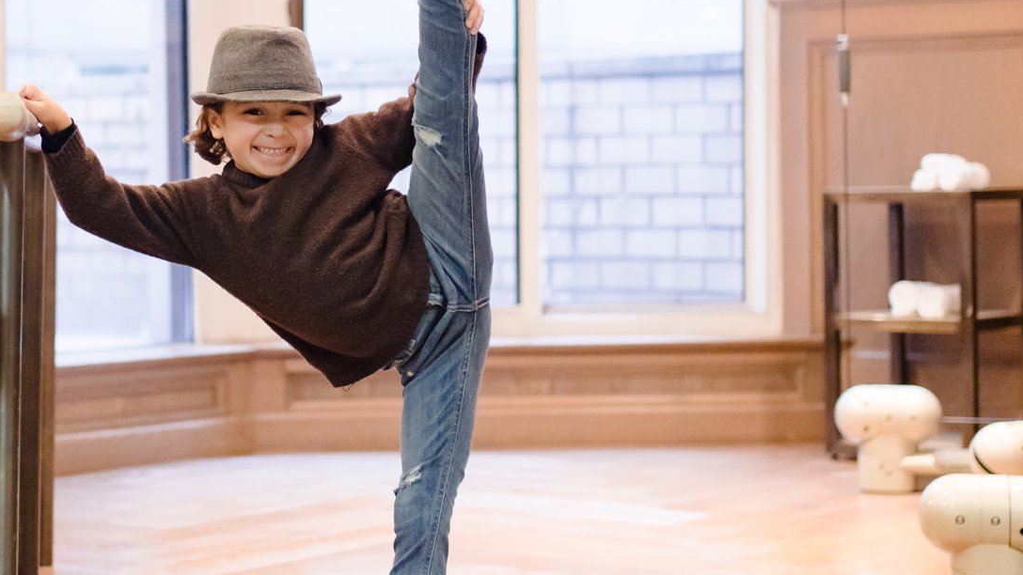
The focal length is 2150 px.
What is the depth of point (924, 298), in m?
6.03
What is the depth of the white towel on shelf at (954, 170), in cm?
610.5
